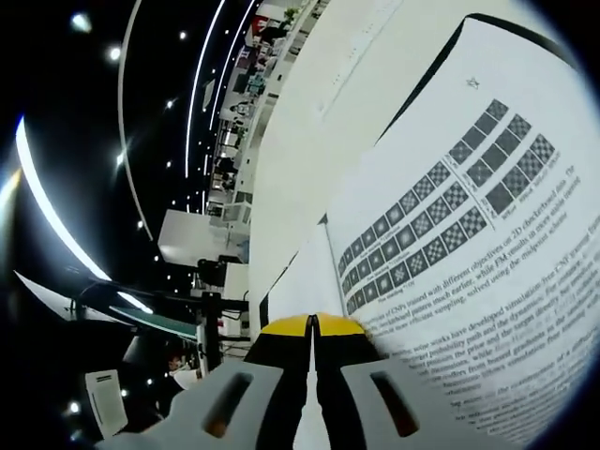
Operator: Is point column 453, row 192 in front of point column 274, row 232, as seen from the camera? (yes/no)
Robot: yes
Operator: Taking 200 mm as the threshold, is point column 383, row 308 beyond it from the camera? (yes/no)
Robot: no
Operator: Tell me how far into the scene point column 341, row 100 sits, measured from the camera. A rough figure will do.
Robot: ~175 mm
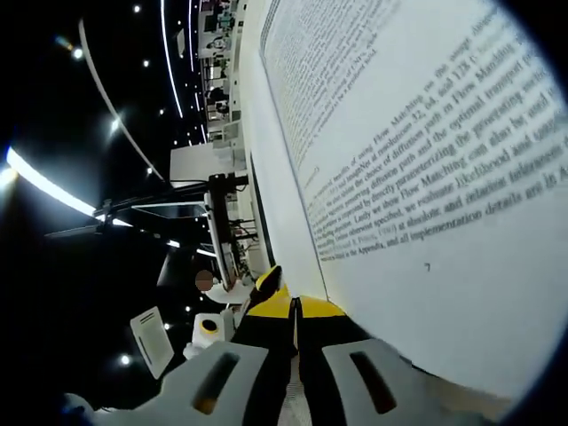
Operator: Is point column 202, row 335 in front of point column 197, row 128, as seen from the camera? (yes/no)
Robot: yes
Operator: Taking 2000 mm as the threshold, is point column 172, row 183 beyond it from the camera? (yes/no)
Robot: yes
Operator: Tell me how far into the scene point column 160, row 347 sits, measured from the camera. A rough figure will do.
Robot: ~1893 mm
